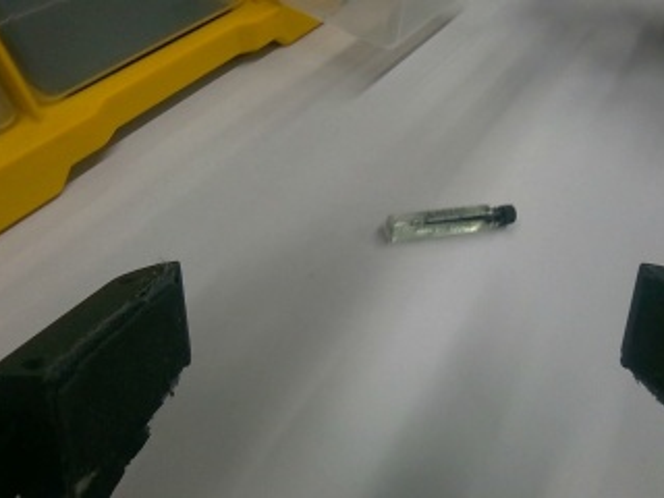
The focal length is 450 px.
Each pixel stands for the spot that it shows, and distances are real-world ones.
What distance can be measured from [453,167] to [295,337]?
107 millimetres

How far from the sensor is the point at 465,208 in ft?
0.575

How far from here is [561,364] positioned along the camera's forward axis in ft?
0.486

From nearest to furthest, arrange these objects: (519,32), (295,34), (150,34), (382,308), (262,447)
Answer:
1. (262,447)
2. (382,308)
3. (150,34)
4. (295,34)
5. (519,32)

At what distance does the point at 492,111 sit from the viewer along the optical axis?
8.94 inches

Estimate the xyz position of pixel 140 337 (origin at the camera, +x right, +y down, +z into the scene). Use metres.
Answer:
(-0.030, 0.014, 0.073)

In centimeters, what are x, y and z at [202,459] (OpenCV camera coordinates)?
(-3.7, 6.0, 13.1)

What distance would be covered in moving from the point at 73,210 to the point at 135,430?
0.136 metres

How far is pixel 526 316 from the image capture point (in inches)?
6.25

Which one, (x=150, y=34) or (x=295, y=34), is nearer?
(x=150, y=34)

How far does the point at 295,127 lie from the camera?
0.214m

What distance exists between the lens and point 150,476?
0.128m

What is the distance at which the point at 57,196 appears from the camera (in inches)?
7.32

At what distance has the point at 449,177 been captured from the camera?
19.8cm

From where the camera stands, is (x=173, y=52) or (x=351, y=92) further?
(x=351, y=92)

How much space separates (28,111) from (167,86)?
2.21 inches

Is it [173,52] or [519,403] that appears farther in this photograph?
[173,52]

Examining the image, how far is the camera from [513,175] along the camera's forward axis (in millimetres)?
200

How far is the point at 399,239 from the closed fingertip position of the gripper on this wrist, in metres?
0.064

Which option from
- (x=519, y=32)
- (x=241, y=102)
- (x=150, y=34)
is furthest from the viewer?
(x=519, y=32)

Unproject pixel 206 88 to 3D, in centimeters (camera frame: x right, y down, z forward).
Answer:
(-6.2, -8.0, 22.9)

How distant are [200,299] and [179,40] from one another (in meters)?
0.125

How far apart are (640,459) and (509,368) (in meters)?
0.046

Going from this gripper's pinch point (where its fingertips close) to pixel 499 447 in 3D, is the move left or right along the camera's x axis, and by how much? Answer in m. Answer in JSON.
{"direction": "right", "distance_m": 0.033}

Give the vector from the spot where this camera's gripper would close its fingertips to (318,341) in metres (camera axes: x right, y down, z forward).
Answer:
(-0.022, 0.023, 0.039)

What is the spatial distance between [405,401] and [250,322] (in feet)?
0.190

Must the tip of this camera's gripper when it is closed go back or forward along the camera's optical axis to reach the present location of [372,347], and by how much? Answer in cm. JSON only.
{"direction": "forward", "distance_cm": 3.8}
